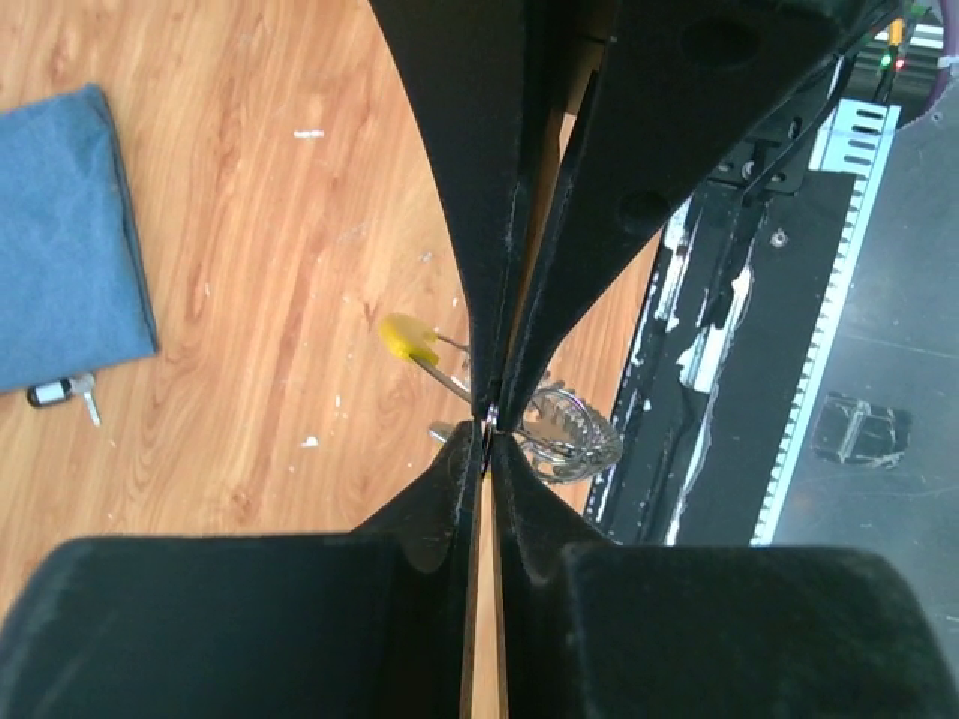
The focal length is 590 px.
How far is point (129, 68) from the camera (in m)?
0.51
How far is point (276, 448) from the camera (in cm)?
48.8
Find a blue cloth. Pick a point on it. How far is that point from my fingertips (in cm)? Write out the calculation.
Where the fingertips would meet: at (485, 437), depth: about 14.9 cm
Blue cloth: at (75, 300), depth: about 50.4 cm
Forward = object depth - fingertip depth = 50.4 - 14.9 = 35.5 cm
Right of the fingertips: about -35.9 cm
Down from the fingertips: about -7.5 cm
Distance = sqrt(forward^2 + right^2 + down^2) = sqrt(35.5^2 + (-35.9)^2 + (-7.5)^2) = 51.0 cm
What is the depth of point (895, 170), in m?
0.40
